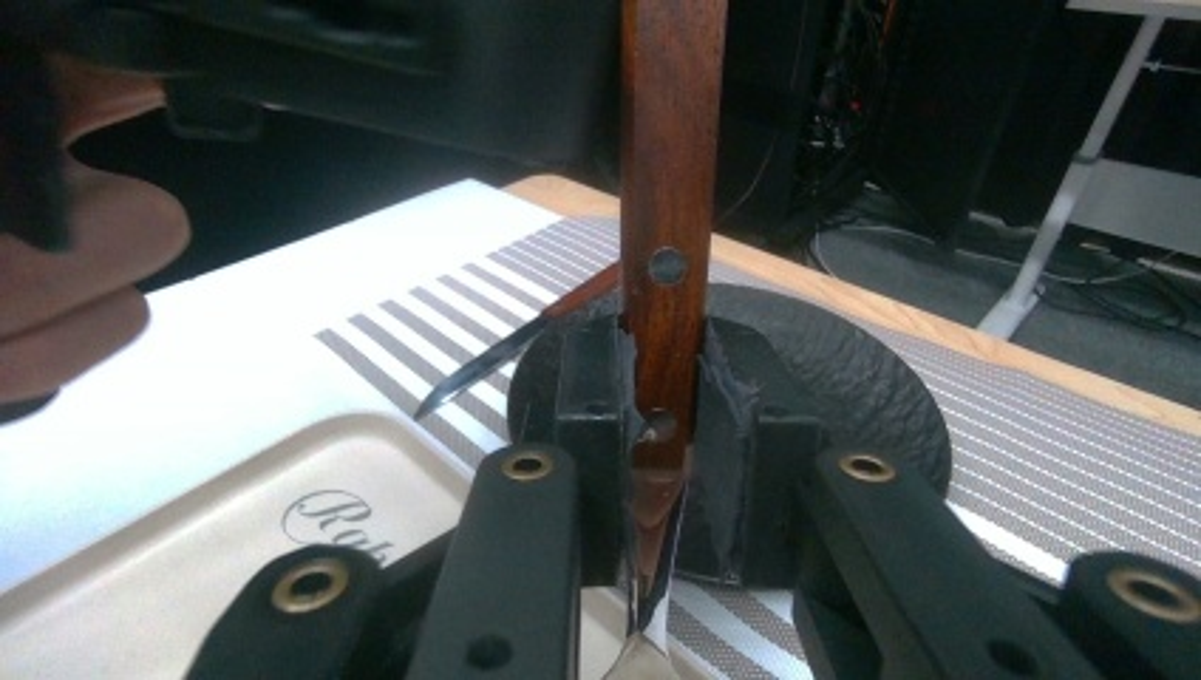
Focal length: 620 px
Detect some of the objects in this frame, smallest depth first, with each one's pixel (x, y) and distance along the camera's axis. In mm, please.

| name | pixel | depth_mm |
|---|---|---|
| beige tray | [140, 602] | 236 |
| striped placemat | [1046, 477] | 293 |
| black round plate | [868, 395] | 314 |

